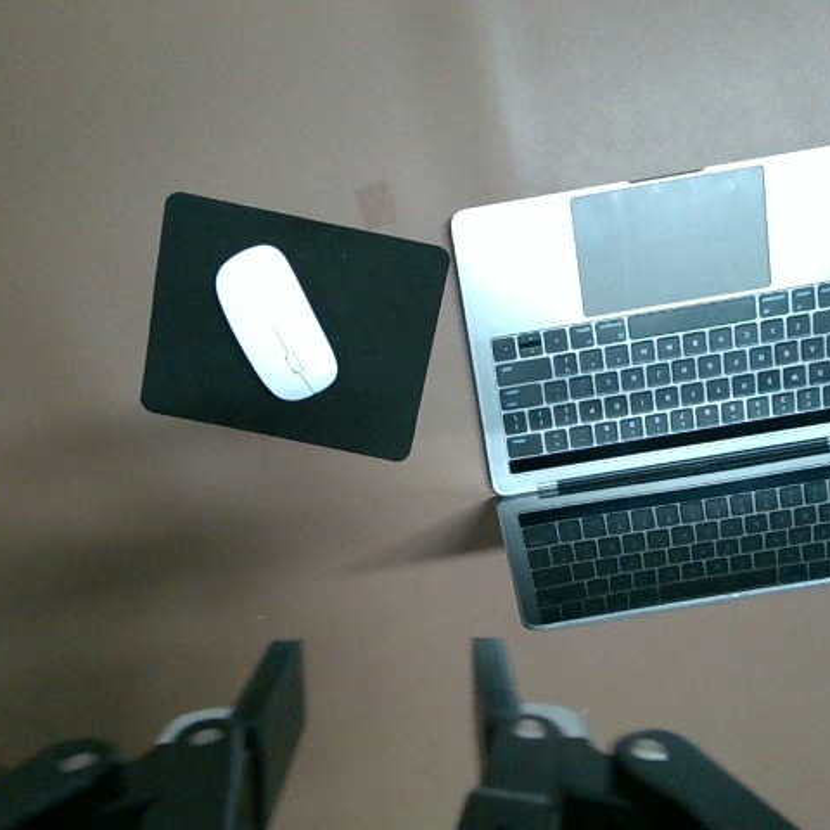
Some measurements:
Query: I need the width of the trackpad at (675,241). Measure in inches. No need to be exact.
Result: ~3 in
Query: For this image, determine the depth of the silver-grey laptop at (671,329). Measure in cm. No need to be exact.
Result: ~48 cm
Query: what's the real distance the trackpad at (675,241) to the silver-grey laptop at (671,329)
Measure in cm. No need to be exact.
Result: ~6 cm
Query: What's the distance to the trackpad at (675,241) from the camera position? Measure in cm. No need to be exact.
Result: ~47 cm
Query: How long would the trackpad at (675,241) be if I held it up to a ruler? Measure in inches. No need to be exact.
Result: ~5 in
